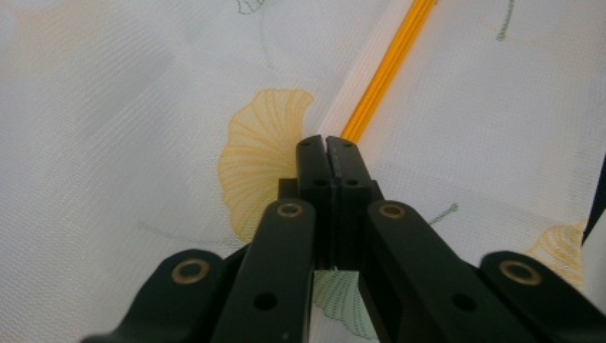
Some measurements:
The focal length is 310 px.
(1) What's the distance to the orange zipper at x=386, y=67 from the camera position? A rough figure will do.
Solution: 14 cm
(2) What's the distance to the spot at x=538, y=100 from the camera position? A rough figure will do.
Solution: 15 cm
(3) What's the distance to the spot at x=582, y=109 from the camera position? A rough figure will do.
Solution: 15 cm
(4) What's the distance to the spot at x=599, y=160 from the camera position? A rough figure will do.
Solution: 14 cm
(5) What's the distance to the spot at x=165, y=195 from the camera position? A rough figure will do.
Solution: 11 cm
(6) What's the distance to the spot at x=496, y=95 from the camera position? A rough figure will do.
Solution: 14 cm
